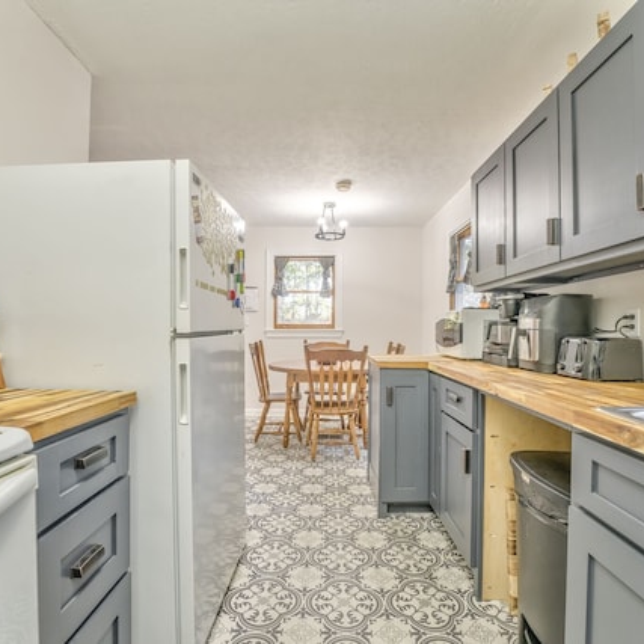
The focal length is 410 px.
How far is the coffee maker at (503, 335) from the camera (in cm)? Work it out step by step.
Endpoints: (506, 295), (499, 365)
Real size ≈ 36.8 cm
Size in pixels = √((506 - 499)² + (365 - 295)²) = 70 px
Depth = focal length × real size / size in pixels = 410 × 36.8 / 70 = 215.5 cm
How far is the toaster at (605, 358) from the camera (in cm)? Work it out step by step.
Endpoints: (556, 360), (643, 361)
Real size ≈ 32.0 cm
Size in pixels = √((643 - 556)² + (361 - 360)²) = 87 px
Depth = focal length × real size / size in pixels = 410 × 32.0 / 87 = 150.8 cm
